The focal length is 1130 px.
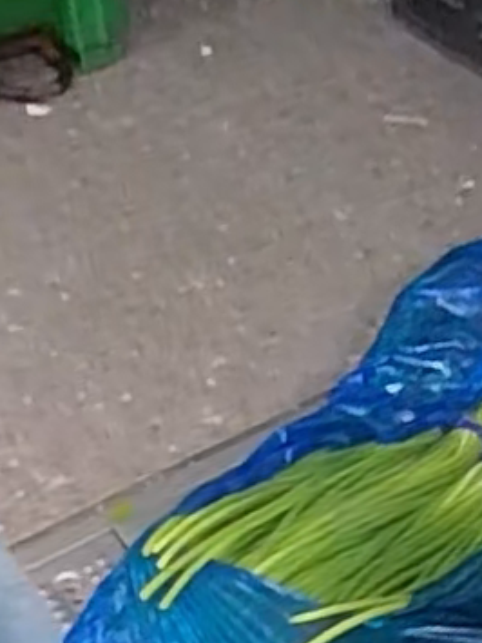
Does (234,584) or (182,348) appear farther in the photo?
(182,348)

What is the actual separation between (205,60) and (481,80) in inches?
15.72

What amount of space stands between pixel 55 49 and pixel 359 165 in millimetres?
507

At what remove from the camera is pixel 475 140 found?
4.850ft

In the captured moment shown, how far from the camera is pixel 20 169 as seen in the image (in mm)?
1502

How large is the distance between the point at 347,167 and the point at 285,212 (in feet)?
0.361

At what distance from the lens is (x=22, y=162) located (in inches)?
59.76

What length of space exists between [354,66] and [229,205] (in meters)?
0.348

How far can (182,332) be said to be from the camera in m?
1.222

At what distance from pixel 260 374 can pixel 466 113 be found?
55.6 centimetres

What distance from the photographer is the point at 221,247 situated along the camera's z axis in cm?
132.9

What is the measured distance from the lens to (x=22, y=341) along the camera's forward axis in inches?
48.74

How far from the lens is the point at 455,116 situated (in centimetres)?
151.9

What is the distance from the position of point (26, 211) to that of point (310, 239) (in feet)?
1.164

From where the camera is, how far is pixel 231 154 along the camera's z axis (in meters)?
1.482

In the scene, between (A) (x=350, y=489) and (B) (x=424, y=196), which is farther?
(B) (x=424, y=196)

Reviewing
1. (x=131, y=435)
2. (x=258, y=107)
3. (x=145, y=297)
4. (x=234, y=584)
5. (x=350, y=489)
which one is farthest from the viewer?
(x=258, y=107)

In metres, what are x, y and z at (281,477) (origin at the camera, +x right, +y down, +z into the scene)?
(0.034, 0.130, 0.935)

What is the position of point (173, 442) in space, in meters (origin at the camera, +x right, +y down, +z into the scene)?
(-0.066, 0.118, 1.099)

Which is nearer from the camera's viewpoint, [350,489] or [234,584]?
[234,584]

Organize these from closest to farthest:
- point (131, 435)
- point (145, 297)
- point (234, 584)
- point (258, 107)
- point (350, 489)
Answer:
point (234, 584)
point (350, 489)
point (131, 435)
point (145, 297)
point (258, 107)

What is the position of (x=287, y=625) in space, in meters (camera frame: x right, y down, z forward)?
(0.034, 0.227, 0.824)

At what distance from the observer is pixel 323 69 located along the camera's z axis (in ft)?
5.276
